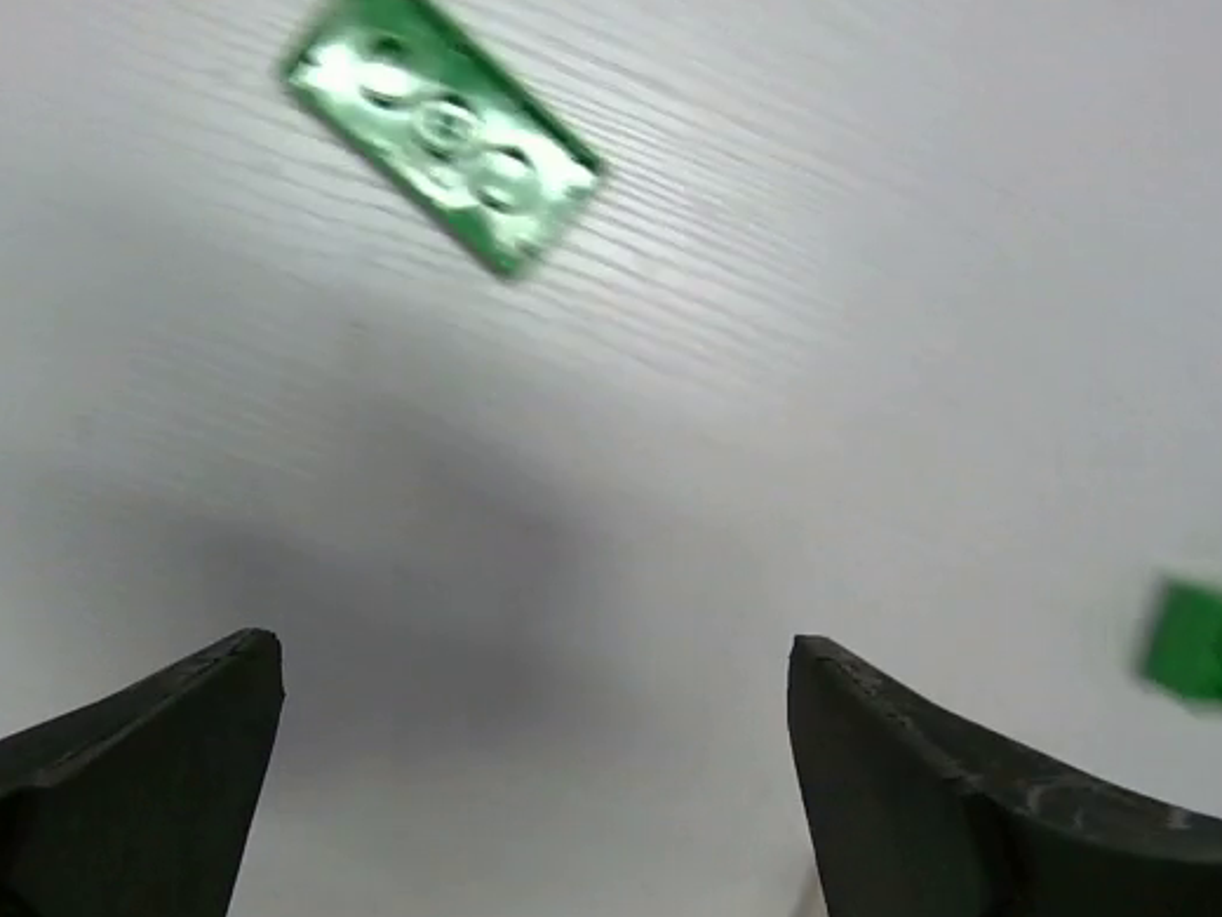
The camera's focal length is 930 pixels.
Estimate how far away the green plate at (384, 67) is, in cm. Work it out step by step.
Actual size ≈ 3.2 cm
Edges: (393, 177), (494, 62)
Apparent size = √((494 - 393)² + (177 - 62)²) = 153 px
Distance from the camera = focal length · actual size / apparent size = 930 · 3.2 / 153 = 19.5 cm
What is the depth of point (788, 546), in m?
0.24
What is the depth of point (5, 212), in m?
0.20
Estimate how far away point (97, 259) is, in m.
0.20
